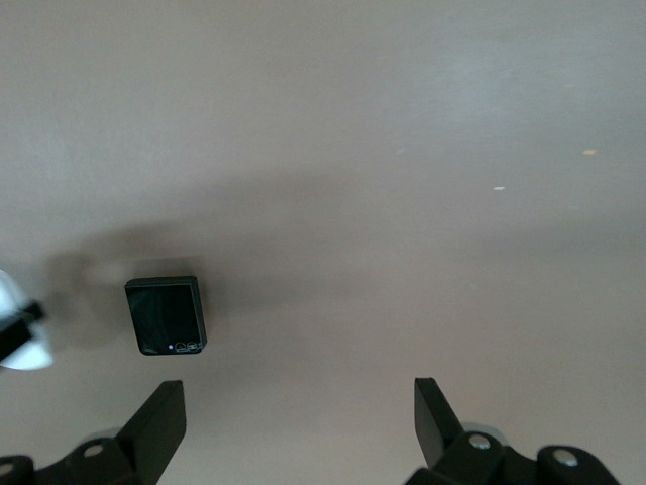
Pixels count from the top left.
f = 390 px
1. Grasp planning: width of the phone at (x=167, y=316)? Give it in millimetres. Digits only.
73
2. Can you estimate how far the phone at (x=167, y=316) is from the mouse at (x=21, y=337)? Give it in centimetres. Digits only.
14.7
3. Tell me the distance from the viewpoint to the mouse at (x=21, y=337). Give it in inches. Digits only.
15.5
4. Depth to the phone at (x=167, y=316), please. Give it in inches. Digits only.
15.8
